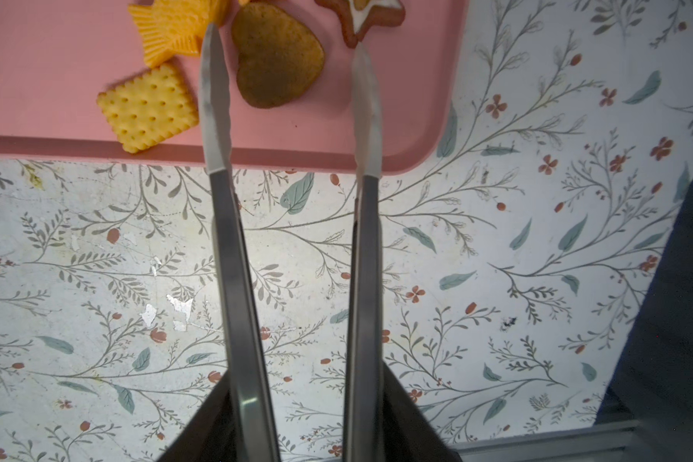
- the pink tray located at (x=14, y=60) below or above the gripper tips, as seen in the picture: Above
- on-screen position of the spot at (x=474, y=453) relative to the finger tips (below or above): Below
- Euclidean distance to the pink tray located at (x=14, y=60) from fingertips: 0.22 m
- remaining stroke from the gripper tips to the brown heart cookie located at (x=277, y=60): 0.10 m
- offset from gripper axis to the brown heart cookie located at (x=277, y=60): Left by 0.02 m / up by 0.10 m
